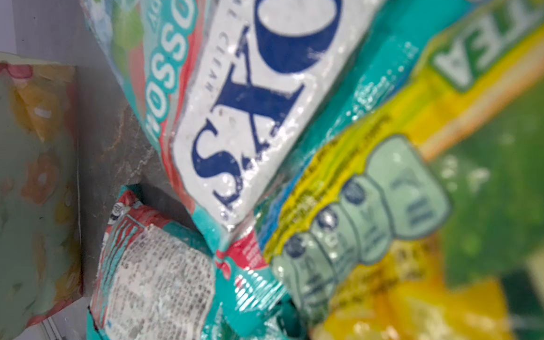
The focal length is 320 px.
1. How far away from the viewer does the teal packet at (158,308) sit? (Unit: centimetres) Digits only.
11.4
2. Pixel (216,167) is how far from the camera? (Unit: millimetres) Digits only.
83
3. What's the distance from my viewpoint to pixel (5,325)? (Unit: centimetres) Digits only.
23.8
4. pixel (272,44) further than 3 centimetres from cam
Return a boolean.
true
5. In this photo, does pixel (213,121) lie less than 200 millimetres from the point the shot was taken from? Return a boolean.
true
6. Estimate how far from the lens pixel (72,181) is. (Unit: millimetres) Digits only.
285
